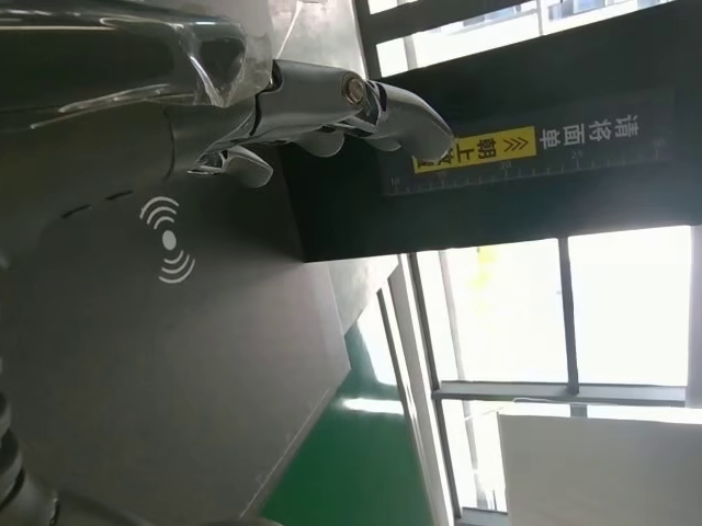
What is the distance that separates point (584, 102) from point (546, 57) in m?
0.039

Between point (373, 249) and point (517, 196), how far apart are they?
12.7 centimetres

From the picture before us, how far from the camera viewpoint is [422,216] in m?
0.395

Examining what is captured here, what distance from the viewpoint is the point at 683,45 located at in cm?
29.9

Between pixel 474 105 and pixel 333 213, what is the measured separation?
0.478 feet

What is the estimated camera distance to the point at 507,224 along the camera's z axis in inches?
14.73

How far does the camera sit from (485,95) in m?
0.348

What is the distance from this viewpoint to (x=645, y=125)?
0.319m

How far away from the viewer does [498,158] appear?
359 mm

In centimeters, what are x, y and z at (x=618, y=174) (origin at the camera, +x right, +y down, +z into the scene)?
(18.3, -6.1, 33.5)

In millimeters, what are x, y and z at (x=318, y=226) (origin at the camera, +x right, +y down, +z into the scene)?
(-30, -34, 435)

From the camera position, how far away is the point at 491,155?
360 millimetres

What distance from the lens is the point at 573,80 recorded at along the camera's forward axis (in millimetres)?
325

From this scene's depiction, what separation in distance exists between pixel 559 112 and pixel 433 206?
0.365 ft

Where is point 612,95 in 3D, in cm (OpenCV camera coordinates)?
(17.2, -11.0, 32.0)

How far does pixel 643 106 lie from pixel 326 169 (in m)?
0.233

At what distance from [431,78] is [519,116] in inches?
2.74

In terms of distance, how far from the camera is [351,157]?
0.399 metres
